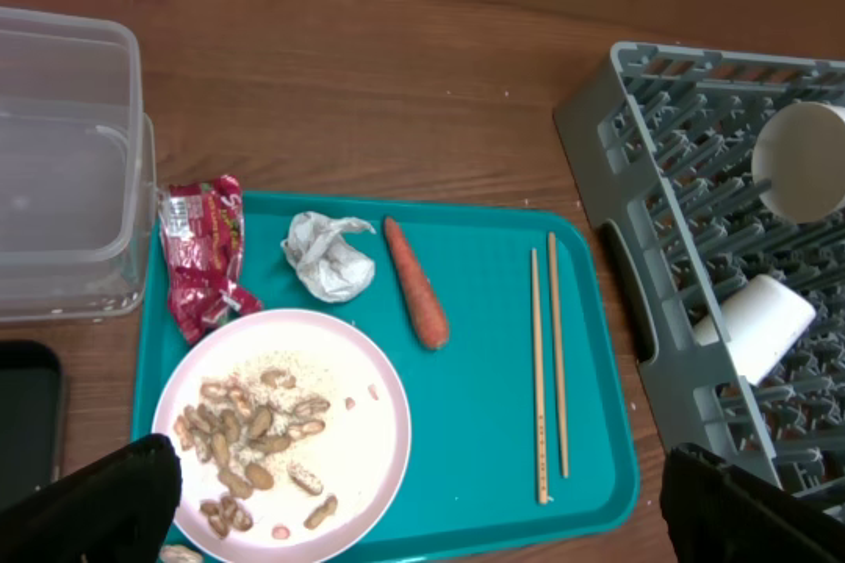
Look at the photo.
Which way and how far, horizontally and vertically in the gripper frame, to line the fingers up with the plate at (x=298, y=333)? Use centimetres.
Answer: Shift 10.0 cm to the left and 14.4 cm down.
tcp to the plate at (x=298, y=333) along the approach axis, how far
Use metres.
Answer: 0.277 m forward.
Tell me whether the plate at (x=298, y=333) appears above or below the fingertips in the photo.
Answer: In the photo, the plate at (x=298, y=333) is above the fingertips.
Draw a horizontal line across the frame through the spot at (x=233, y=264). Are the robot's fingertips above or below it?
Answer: The robot's fingertips appear below the spot at (x=233, y=264) in the frame.
